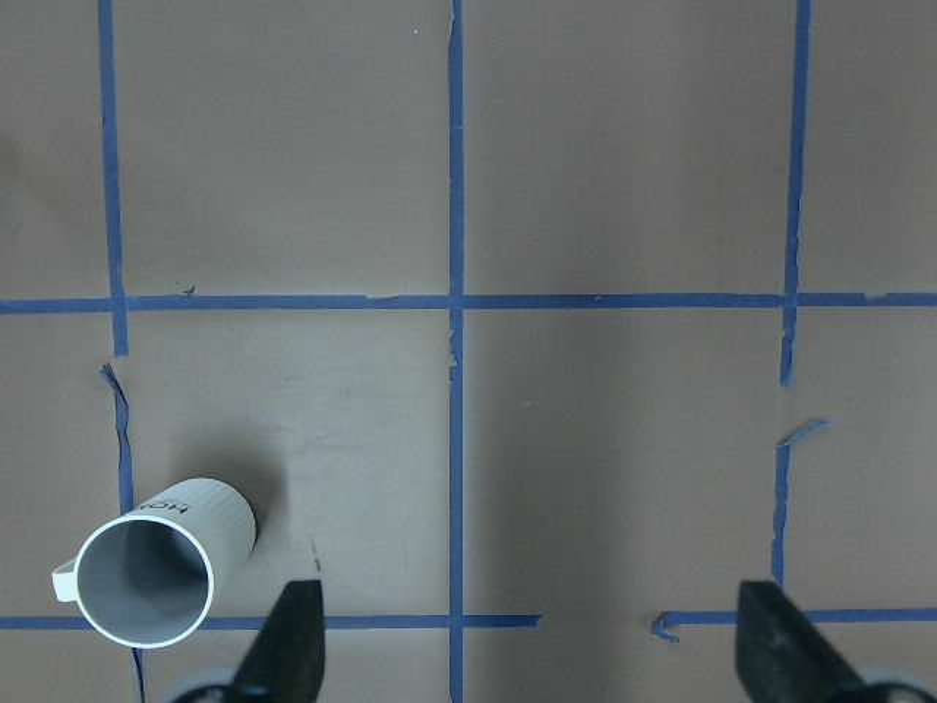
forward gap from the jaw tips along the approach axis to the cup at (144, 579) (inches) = 11.0
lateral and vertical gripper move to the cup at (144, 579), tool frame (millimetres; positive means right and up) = (-234, -126)
